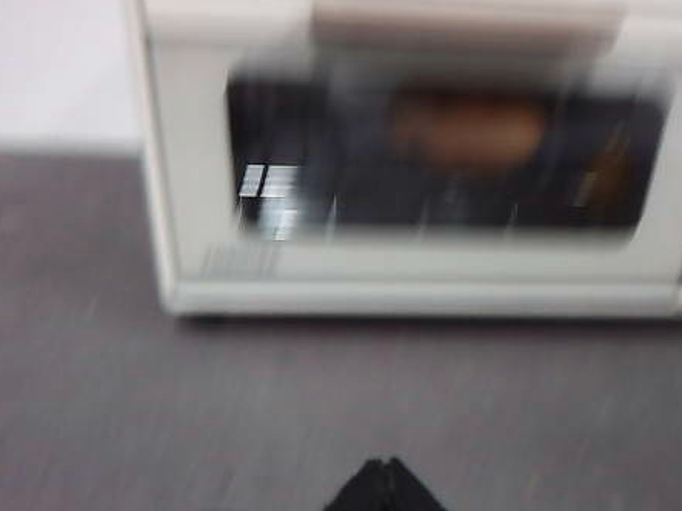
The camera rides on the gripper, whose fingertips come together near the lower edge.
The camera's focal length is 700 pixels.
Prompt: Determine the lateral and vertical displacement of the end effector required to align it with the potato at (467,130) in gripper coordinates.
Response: Right 4.2 centimetres and up 4.7 centimetres.

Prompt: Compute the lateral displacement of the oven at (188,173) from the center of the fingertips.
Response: Left 10.2 centimetres.

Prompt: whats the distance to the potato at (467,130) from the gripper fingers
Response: 27.3 centimetres.

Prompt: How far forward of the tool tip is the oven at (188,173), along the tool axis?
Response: 26.6 centimetres.

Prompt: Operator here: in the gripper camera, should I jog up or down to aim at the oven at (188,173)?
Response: Up.

